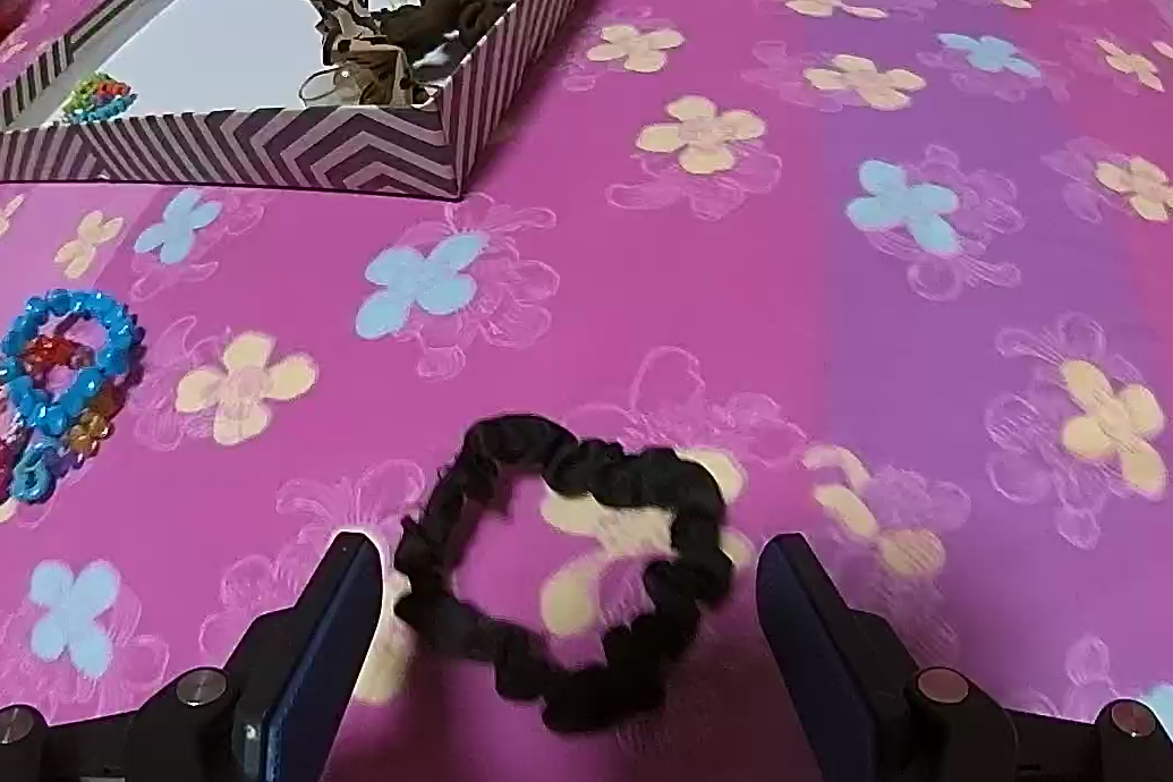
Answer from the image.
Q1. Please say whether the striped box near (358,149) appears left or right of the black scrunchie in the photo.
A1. left

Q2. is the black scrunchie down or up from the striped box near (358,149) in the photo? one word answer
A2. down

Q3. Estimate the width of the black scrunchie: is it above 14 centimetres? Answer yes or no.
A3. No.

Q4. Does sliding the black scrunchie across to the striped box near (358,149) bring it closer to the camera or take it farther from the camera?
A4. farther

